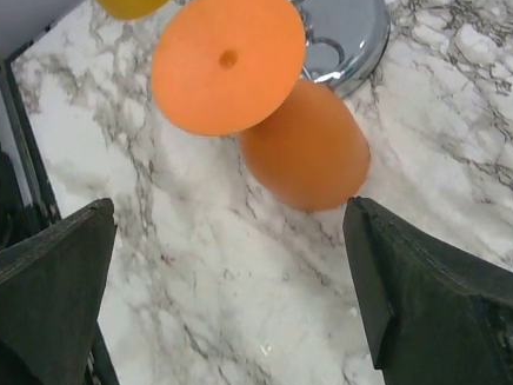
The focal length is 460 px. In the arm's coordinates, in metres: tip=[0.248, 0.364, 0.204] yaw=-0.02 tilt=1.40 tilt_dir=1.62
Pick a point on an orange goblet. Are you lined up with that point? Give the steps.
Orange goblet: at (231, 50)
Where the gripper would land if lowered vertically: (348, 313)
Offset right in the image ≈ -0.008 m
Offset up in the image ≈ 0.084 m
Image right, in the arm's axes = (cos(yaw), sin(yaw)) = (cos(-0.02), sin(-0.02)) = (1.000, -0.020)
Image up, in the arm's axes = (-sin(yaw), cos(yaw)) = (0.020, 1.000)
Move = offset right × image right + offset up × image up = -0.008 × (1.000, -0.020) + 0.084 × (0.020, 1.000) = (-0.006, 0.084) m
Target = tip + move = (0.248, 0.364) + (-0.006, 0.084) = (0.242, 0.448) m
Length of the move = √((-0.006)² + 0.084²) = 0.084 m
Lined up (within 0.02 m)? 0.084 ≥ 0.02, so no
